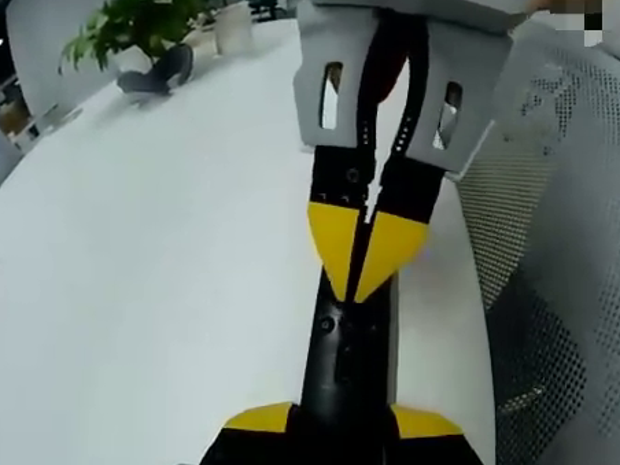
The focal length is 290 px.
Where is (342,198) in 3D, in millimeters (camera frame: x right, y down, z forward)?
(14, -15, 123)

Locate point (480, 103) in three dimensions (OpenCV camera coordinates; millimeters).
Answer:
(67, -55, 95)

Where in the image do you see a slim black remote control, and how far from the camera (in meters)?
(342, 366), 0.132 meters

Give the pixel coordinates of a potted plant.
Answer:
[146, 25]

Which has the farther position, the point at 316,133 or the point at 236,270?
the point at 236,270

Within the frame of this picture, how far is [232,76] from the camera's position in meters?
0.482

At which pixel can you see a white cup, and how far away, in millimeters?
(233, 30), 522 millimeters

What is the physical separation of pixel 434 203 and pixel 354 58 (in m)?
0.070

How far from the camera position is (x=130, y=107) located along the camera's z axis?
19.31 inches

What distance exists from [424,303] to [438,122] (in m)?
0.107

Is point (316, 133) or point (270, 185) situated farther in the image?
point (270, 185)

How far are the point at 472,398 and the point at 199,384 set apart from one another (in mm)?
154

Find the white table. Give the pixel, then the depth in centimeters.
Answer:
(139, 292), 18.8 centimeters

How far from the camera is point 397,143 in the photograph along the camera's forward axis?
0.115 m

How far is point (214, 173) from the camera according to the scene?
26.8cm

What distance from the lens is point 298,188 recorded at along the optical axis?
0.239 metres

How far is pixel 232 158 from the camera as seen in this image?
28.1 cm

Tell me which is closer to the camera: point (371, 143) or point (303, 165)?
point (371, 143)

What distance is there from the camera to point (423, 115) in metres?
0.104

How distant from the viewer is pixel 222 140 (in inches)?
12.20

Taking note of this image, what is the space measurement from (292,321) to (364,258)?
5.9cm
